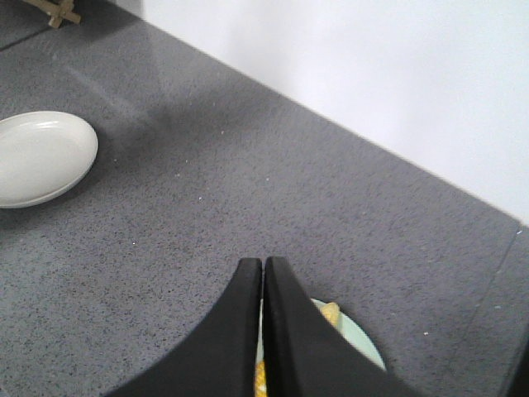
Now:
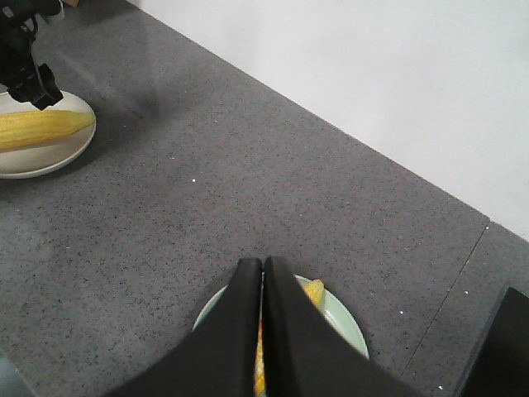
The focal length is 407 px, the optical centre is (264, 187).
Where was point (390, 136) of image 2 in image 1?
[407, 137]
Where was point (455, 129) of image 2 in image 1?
[478, 128]
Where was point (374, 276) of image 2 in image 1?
[394, 294]
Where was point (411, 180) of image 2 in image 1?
[432, 184]
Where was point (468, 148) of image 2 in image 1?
[493, 148]
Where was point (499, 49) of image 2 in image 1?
[522, 39]
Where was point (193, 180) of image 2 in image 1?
[200, 198]
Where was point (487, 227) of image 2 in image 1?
[518, 232]
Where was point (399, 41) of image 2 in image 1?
[410, 37]
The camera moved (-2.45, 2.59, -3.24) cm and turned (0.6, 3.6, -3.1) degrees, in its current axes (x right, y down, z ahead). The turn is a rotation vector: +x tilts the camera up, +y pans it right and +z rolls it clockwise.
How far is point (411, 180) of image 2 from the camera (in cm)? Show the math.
In image 1: (432, 184)
Lens distortion: small
Without the rotation = (432, 184) rotated by (-0.6, -3.6, 3.1) degrees = (403, 196)
Shift in y = 196 - 180 = 16 px
Pixels from centre = 196 - 187 = 9 px
Depth = (focal length * move down - pixels from centre * move ahead) / shift = (407 * 2.59 - 9 * (-3.24)) / 16 = (1054.13 - (-29.16)) / 16 = 1083.29 / 16 = 67.7 cm
